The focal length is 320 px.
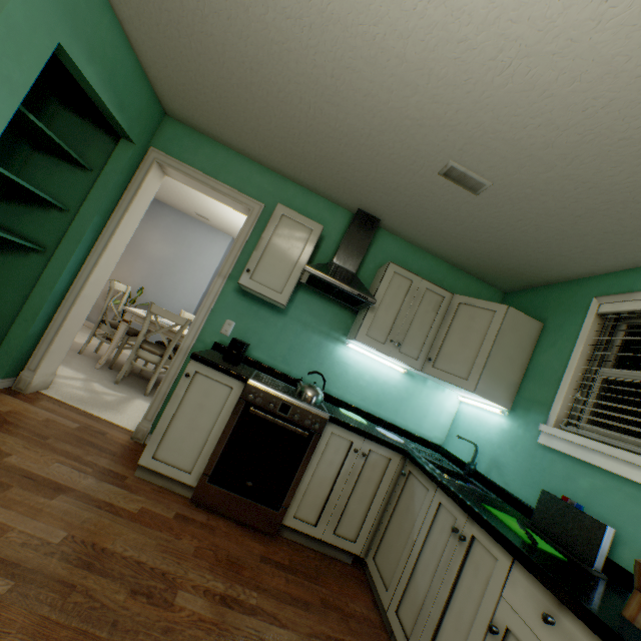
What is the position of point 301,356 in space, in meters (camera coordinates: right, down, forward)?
(-0.16, 0.31, 2.76)

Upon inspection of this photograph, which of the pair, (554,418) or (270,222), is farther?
(270,222)

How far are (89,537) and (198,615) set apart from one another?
62 cm

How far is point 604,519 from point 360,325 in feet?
5.60

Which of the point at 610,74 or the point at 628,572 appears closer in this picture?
the point at 610,74

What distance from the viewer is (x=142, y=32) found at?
1911 mm

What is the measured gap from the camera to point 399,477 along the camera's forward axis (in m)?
2.24

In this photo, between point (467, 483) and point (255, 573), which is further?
point (467, 483)

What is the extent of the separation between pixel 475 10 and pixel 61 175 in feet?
9.90

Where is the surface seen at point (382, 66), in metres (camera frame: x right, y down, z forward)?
(0.28, -1.14, 1.44)

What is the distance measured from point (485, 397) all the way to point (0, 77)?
3.26 metres

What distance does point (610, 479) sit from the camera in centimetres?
155

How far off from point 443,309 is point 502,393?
2.46ft

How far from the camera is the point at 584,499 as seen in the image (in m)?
1.62

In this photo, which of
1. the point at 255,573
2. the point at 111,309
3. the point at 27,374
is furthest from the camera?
the point at 111,309

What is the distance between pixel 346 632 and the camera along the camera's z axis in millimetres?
1646

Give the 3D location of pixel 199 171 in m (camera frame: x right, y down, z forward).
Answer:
(-1.02, -1.26, 2.71)

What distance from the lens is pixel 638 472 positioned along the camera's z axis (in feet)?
4.73

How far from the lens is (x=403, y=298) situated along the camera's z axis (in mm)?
2582

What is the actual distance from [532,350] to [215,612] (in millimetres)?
2501

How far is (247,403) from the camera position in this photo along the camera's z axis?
6.90 feet

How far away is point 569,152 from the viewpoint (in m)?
1.42

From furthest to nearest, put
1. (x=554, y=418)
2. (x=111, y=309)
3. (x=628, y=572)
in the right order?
(x=111, y=309) → (x=554, y=418) → (x=628, y=572)
